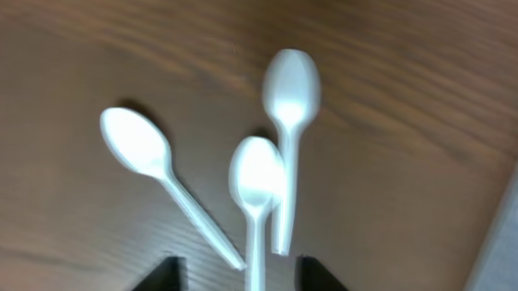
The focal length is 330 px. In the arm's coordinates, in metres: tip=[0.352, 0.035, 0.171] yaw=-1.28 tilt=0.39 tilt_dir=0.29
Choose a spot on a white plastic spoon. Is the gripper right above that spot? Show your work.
White plastic spoon: at (255, 166)
Spot straight below the gripper: (234, 184)
Gap right in the image ≈ 0.017 m
Gap up in the image ≈ 0.015 m
Image right, in the arm's axes = (cos(yaw), sin(yaw)) = (cos(-1.28), sin(-1.28)) = (0.287, -0.958)
Image up, in the arm's axes = (-sin(yaw), cos(yaw)) = (0.958, 0.287)
Move = gap right × image right + gap up × image up = 0.017 × (0.287, -0.958) + 0.015 × (0.958, 0.287) = (0.019, -0.012) m
Target = tip + move = (0.352, 0.035) + (0.019, -0.012) = (0.371, 0.023) m
Length of the move = √(0.019² + (-0.012)²) = 0.022 m
Lined up (within 0.02 m)? 0.022 ≥ 0.02, so no
